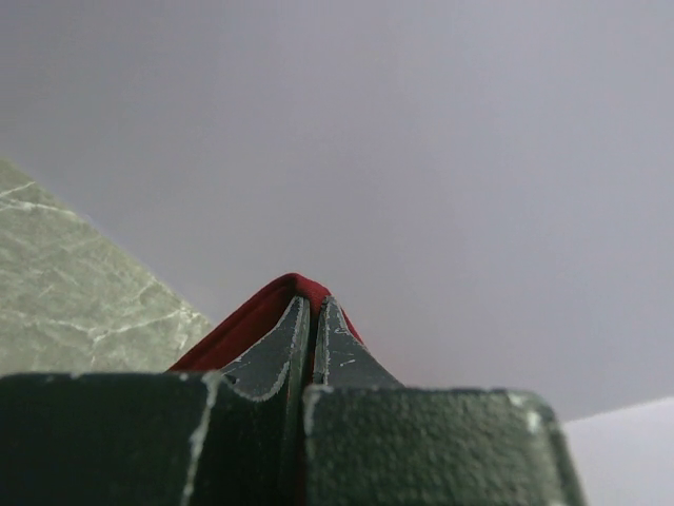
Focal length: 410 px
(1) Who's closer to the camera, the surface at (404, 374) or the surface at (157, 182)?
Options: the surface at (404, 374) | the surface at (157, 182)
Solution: the surface at (157, 182)
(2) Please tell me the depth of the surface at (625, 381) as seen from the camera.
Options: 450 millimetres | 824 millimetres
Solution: 824 millimetres
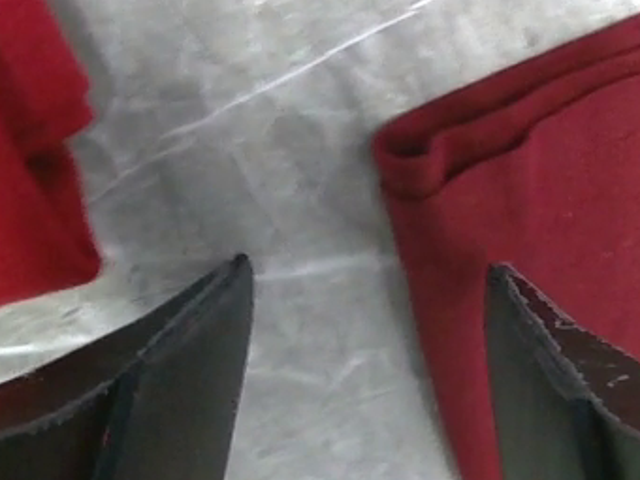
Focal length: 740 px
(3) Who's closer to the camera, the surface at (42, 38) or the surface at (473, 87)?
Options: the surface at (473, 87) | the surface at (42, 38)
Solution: the surface at (42, 38)
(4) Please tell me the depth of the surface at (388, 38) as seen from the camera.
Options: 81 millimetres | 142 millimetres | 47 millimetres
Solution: 142 millimetres
